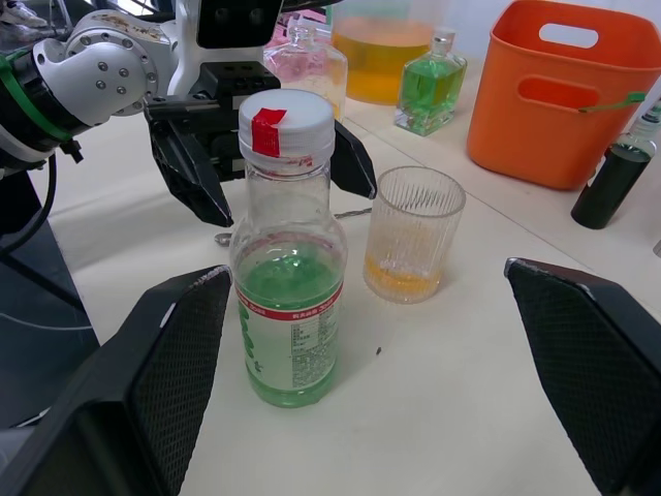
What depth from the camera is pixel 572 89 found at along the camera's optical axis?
1.357 ft

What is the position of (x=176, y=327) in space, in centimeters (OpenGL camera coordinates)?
(-2.7, -1.5, -7.0)

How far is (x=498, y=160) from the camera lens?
489mm

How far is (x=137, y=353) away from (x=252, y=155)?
11.4 centimetres

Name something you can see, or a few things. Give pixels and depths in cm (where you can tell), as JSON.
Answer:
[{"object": "table", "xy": [465, 414]}, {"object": "juice bottle", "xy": [287, 311], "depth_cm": 20.5}, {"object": "glass", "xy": [415, 234]}]

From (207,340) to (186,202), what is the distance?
0.394ft

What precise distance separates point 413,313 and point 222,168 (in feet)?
0.639

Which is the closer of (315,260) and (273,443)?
(315,260)

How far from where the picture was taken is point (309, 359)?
23.7 centimetres

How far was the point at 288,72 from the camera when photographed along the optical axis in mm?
459

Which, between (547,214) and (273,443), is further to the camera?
(547,214)

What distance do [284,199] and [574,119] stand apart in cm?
38.5

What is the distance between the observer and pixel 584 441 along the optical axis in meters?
0.074

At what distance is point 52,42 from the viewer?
0.856ft

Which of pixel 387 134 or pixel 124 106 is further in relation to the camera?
pixel 387 134

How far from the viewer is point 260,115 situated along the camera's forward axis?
0.157 meters

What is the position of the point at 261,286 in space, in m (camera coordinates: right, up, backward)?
(-0.034, -0.022, -0.200)

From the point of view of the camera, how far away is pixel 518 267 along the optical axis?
0.098 meters
